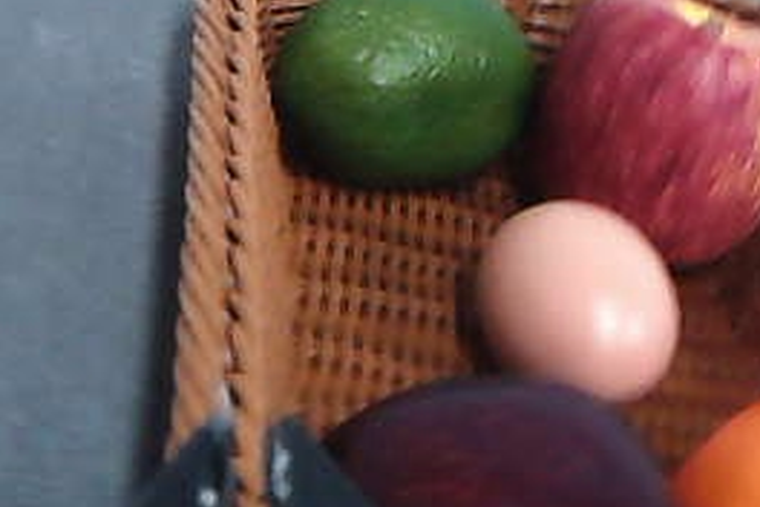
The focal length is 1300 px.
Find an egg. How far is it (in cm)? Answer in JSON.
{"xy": [574, 292], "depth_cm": 29.3}
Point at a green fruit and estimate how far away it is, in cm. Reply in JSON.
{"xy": [407, 70], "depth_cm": 33.8}
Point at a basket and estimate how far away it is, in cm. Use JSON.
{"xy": [323, 286], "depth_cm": 32.7}
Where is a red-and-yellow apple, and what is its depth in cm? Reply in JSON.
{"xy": [675, 119], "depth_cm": 33.7}
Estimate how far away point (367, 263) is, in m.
0.344
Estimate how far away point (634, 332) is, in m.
0.287
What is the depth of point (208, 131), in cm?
27.4
